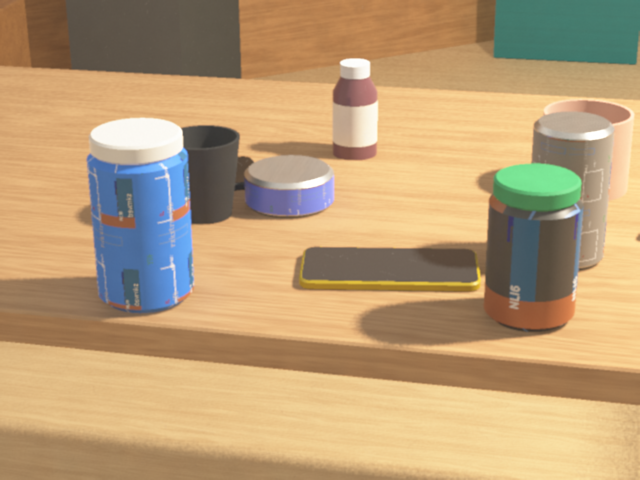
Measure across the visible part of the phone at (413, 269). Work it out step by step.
Actual size ≈ 14.7 cm
Endpoints: (301, 268), (478, 270)
Apparent size = √((478 - 301)² + (270 - 268)²) = 177 px
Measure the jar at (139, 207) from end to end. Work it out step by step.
Actual size ≈ 15.3 cm
Endpoints: (134, 118), (145, 312)
Apparent size = √((145 - 134)² + (312 - 118)²) = 194 px
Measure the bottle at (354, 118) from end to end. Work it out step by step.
Actual size ≈ 10.4 cm
Endpoints: (354, 59), (354, 160)
Apparent size = 160 - 59 = 101 px
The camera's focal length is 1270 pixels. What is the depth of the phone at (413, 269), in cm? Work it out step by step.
Depth = focal length × actual size / apparent size = 1270 × 14.7 / 177 = 105.5 cm
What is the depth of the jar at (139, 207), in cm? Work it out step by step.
Depth = focal length × actual size / apparent size = 1270 × 15.3 / 194 = 100.2 cm
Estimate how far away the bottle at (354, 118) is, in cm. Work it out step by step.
Depth = focal length × actual size / apparent size = 1270 × 10.4 / 101 = 130.8 cm
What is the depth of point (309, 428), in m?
2.073
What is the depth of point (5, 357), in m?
2.303
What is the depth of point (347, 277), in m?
1.043
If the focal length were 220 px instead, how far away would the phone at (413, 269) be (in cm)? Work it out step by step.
Depth = focal length × actual size / apparent size = 220 × 14.7 / 177 = 18.3 cm
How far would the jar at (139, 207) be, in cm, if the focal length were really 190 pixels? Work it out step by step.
Depth = focal length × actual size / apparent size = 190 × 15.3 / 194 = 15.0 cm
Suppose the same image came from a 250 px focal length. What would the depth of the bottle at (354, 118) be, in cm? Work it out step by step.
Depth = focal length × actual size / apparent size = 250 × 10.4 / 101 = 25.7 cm
